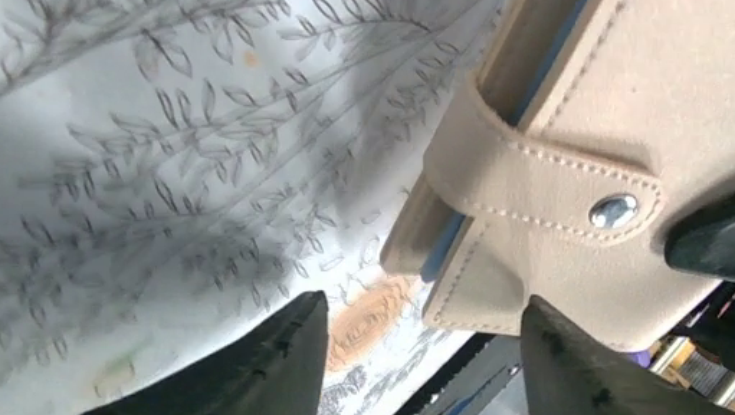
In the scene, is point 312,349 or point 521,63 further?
point 312,349

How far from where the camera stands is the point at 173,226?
0.115 metres

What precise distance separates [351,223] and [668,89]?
0.269 feet

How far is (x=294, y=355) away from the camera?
0.114 m

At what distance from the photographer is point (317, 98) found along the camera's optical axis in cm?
12.0

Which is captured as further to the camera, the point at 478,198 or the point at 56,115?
the point at 478,198

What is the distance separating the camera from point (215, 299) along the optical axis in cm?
13.7

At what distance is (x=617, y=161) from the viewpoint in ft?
0.374

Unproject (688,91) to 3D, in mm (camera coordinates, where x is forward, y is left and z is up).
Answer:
(103, -56, 20)

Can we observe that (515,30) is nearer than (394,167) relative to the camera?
Yes

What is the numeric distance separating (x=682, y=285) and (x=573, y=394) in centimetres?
7.2

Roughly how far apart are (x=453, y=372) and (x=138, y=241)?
0.250 m

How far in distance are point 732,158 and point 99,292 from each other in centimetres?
12.3

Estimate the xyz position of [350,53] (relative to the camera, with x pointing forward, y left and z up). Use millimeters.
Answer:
(118, 3, 29)

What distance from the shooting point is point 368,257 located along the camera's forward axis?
176 millimetres

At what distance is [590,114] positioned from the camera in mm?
105

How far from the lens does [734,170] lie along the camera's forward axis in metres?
0.121

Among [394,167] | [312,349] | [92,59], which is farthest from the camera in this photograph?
[394,167]

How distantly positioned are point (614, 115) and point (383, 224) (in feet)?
0.256

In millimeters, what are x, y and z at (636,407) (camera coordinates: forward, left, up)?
(75, -34, -26)

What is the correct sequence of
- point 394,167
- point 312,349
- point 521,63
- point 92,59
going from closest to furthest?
point 92,59
point 521,63
point 312,349
point 394,167

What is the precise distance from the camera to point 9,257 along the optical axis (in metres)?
0.095

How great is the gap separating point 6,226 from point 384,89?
74mm
